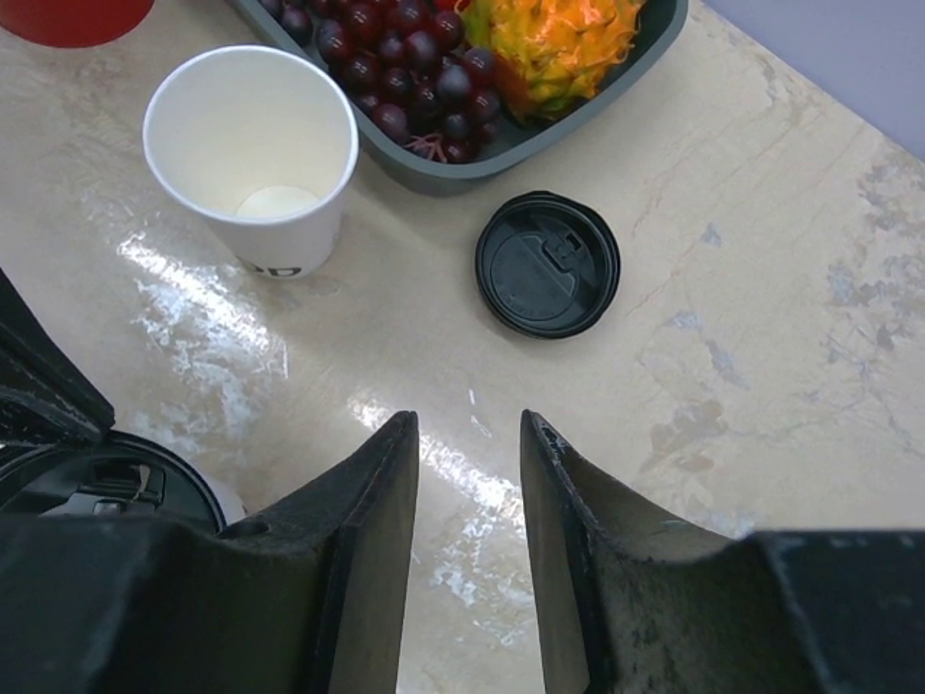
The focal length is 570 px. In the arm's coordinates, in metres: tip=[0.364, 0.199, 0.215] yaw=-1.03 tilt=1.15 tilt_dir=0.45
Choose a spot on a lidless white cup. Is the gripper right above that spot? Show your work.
Lidless white cup: pixel (253, 152)
Going straight down, the gripper lands at: (410, 471)
Offset right in the picture ≈ -0.095 m
Offset up in the picture ≈ 0.169 m
Picture right, in the arm's axes = (cos(yaw), sin(yaw)) = (cos(-1.03), sin(-1.03)) = (0.515, -0.857)
Picture up, in the arm's axes = (-sin(yaw), cos(yaw)) = (0.857, 0.515)
Move = offset right × picture right + offset up × picture up = -0.095 × (0.515, -0.857) + 0.169 × (0.857, 0.515) = (0.096, 0.168) m
Target = tip + move = (0.364, 0.199) + (0.096, 0.168) = (0.460, 0.367) m
Length of the move = √(0.096² + 0.168²) = 0.193 m
Lined up (within 0.02 m)? 0.193 ≥ 0.02, so no
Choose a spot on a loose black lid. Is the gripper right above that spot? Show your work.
Loose black lid: pixel (548, 265)
Going straight down, the gripper lands at: (410, 471)
Offset right in the picture ≈ 0.082 m
Offset up in the picture ≈ 0.129 m
Picture right, in the arm's axes = (cos(yaw), sin(yaw)) = (cos(-1.03), sin(-1.03)) = (0.515, -0.857)
Picture up, in the arm's axes = (-sin(yaw), cos(yaw)) = (0.857, 0.515)
Move = offset right × picture right + offset up × picture up = 0.082 × (0.515, -0.857) + 0.129 × (0.857, 0.515) = (0.153, -0.004) m
Target = tip + move = (0.364, 0.199) + (0.153, -0.004) = (0.517, 0.195) m
Length of the move = √(0.153² + (-0.004)²) = 0.153 m
Lined up (within 0.02 m)? 0.153 ≥ 0.02, so no
